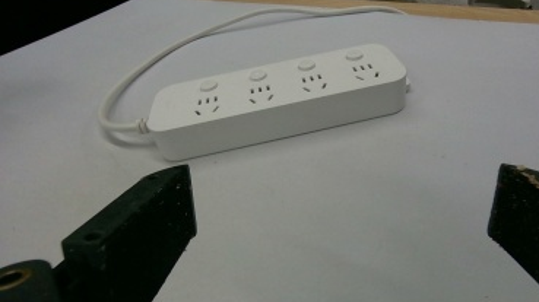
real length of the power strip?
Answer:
0.196 meters.
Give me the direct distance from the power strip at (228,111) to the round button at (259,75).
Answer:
0.050 meters.
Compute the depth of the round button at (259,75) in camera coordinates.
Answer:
0.265 meters.
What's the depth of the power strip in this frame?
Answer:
0.233 meters.
